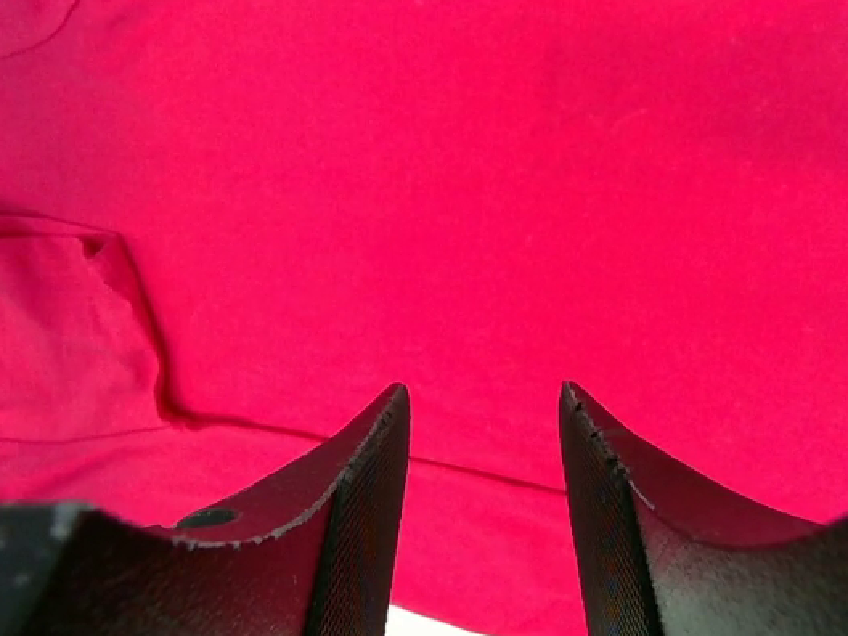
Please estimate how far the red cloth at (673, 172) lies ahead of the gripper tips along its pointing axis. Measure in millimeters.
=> Only counting the approach direction, the red cloth at (673, 172) is forward of the fingertip plane by 111 mm.
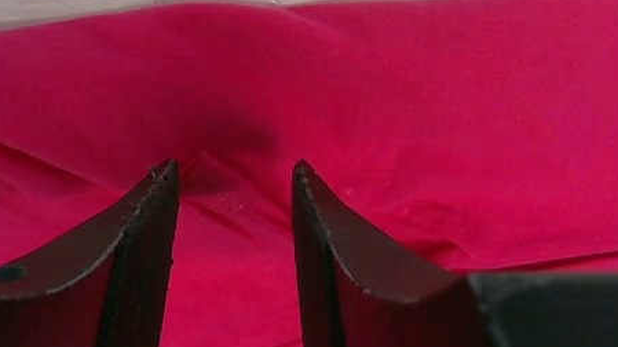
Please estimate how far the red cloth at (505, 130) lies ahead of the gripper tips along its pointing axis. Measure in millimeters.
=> Only counting the approach direction, the red cloth at (505, 130) is forward of the fingertip plane by 30 mm.
